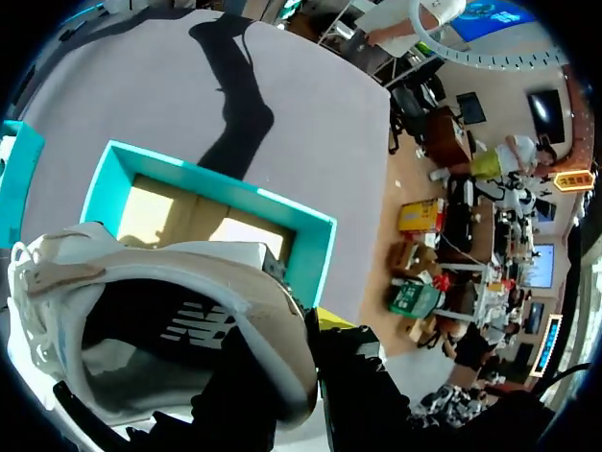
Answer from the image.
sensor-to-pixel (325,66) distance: 0.51m
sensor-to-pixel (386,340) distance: 1.58m
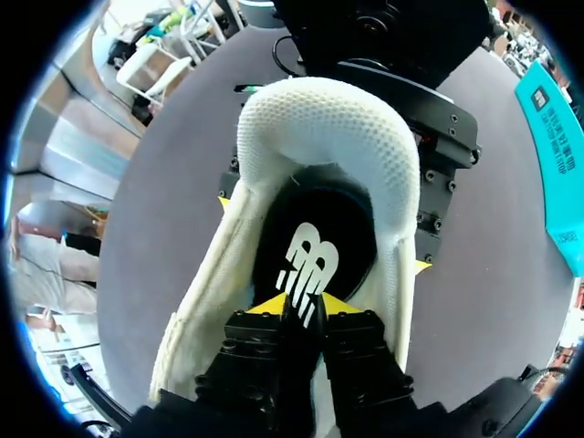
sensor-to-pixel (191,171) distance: 0.17m
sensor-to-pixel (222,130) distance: 0.18m
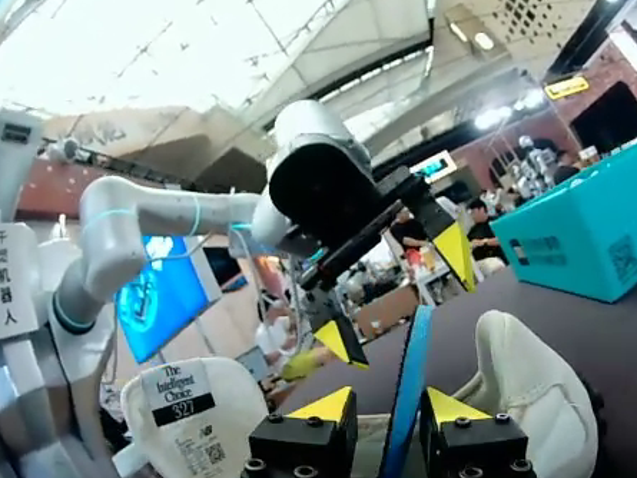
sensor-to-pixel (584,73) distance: 3.35m
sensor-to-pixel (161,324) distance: 1.48m
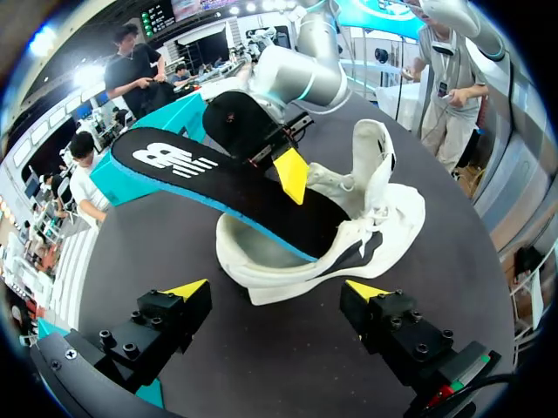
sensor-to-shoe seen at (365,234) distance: 0.17m
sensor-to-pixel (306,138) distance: 0.44m
